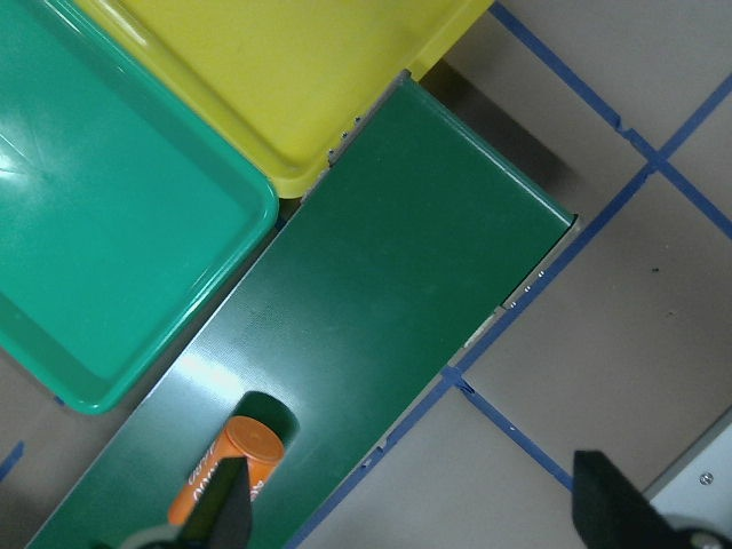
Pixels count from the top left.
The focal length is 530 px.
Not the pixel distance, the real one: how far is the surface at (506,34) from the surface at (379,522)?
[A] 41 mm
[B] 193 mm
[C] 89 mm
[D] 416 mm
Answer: D
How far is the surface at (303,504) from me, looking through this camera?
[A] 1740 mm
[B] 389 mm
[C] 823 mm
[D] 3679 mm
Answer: B
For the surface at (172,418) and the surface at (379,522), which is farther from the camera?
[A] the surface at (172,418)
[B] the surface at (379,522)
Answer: B
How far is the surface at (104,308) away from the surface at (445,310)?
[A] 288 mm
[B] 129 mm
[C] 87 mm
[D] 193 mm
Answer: A
